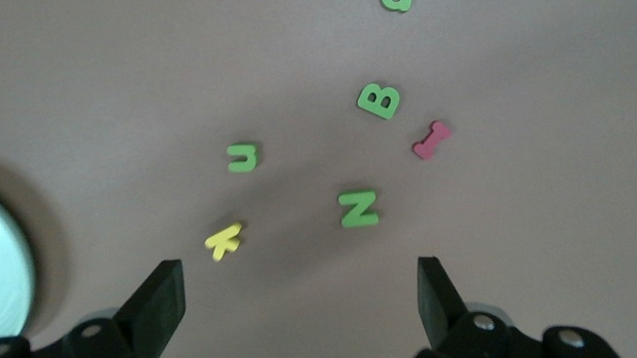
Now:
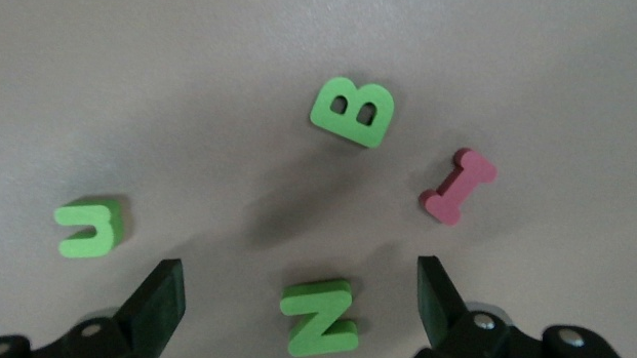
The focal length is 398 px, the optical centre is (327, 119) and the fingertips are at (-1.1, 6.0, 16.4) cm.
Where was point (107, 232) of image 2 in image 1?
[252, 159]
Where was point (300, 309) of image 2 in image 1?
[349, 201]
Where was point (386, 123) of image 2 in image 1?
[395, 107]
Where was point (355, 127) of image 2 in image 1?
[379, 108]
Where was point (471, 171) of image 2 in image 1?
[438, 132]
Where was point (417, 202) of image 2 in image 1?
[410, 148]
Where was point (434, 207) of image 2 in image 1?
[418, 150]
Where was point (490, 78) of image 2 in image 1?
[450, 85]
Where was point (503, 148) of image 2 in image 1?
[456, 121]
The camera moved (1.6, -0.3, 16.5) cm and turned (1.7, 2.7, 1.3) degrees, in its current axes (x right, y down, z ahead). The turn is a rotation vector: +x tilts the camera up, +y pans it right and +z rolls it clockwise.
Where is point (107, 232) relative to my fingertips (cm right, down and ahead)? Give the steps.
Same point in image 1: (252, 159)
Lens distortion: small
Corrected for the turn = (252, 159) rotated by (-1.7, -2.7, -1.3) degrees = (233, 173)
Parallax in x = 233 − 107 = 126 px
Pixels from centre = 233 − 327 = -94 px
Depth = (focal length × move right − pixels from centre × move ahead) / parallax = (398 × 1.6 − (-94) × 16.5) / 126 = (636.8 − (-1551)) / 126 = 2187.8 / 126 = 17.4 cm
Right of the camera = (x − centre x) × depth / focal length = (107 − 327) × 17.4 / 398 = -9.6 cm
Down from the camera = (y − centre y) × depth / focal length = (232 − 119) × 17.4 / 398 = 4.9 cm
Offset = (right, down, depth) − fingertips = (-9.6, 4.9, 17.4) − (-1.1, 6.0, 16.4) = (-8.5, -1.1, 1.0) cm
Would closing now pinch that exact spot? no
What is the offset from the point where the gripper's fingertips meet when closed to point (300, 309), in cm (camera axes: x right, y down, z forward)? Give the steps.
Same point in image 1: (349, 201)
Lens distortion: small
Corrected for the turn = (349, 201) rotated by (-1.7, -2.7, -1.3) degrees = (332, 213)
Parallax in y = 213 − 309 = -96 px
Pixels from centre = 213 − 119 = 94 px
Depth = (focal length × move down − pixels from centre × move ahead) / parallax = (398 × (-0.3) − 94 × 16.5) / (-96) = (-119.4 − 1551) / (-96) = -1670.4 / (-96) = 17.4 cm
Right of the camera = (x − centre x) × depth / focal length = (300 − 327) × 17.4 / 398 = -1.2 cm
Down from the camera = (y − centre y) × depth / focal length = (309 − 119) × 17.4 / 398 = 8.3 cm
Offset = (right, down, depth) − fingertips = (-1.2, 8.3, 17.4) − (-1.1, 6.0, 16.4) = (-0.1, 2.3, 1.0) cm
Would closing now pinch that exact spot? no
